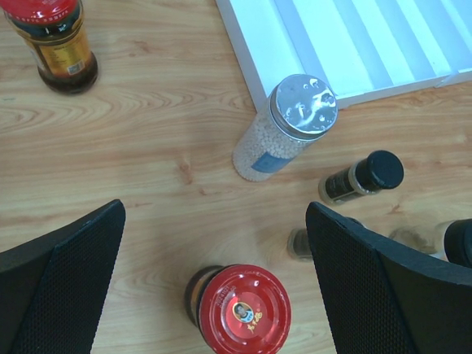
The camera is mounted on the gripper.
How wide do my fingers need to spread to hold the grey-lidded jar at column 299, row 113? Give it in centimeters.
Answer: About 5.2 cm
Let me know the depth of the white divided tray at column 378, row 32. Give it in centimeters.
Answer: About 50.7 cm
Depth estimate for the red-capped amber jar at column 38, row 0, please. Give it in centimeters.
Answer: About 26.1 cm
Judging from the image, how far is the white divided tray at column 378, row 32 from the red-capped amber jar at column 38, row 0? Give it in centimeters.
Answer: About 48.4 cm
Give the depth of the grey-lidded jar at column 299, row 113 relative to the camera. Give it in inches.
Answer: About 10.2 in
